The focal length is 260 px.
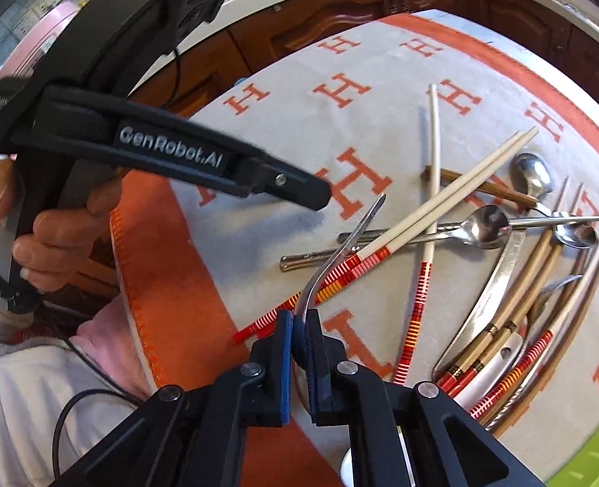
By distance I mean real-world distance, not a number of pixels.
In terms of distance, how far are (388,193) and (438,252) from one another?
50mm

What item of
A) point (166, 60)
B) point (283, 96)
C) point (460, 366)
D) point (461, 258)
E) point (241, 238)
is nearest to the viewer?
point (460, 366)

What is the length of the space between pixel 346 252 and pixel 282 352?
0.073 metres

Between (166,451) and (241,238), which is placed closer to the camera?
(166,451)

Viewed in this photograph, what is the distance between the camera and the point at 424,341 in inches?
4.70

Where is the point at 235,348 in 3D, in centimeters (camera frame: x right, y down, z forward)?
(-3.9, 6.4, 14.6)

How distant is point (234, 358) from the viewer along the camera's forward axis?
14.4 cm

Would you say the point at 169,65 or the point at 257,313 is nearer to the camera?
the point at 257,313

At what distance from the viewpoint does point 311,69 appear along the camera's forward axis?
0.246m

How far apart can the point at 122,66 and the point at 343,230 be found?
160mm

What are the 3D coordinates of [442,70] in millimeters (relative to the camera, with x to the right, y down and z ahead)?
(149, -183, 198)

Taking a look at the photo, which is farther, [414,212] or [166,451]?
[414,212]

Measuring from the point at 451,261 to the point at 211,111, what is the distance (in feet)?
0.926

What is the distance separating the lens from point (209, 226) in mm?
190

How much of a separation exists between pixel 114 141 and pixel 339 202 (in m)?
0.133

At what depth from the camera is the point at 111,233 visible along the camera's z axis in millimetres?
233

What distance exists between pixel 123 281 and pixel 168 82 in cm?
32.6

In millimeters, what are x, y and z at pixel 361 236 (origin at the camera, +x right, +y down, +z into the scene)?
(36, -4, 149)

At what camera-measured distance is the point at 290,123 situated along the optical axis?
212 mm

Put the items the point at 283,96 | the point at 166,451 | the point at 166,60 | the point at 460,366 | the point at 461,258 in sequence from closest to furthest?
1. the point at 166,451
2. the point at 460,366
3. the point at 461,258
4. the point at 283,96
5. the point at 166,60

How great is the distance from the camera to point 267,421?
0.064 metres

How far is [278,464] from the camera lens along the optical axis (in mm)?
110

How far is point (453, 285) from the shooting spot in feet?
0.414
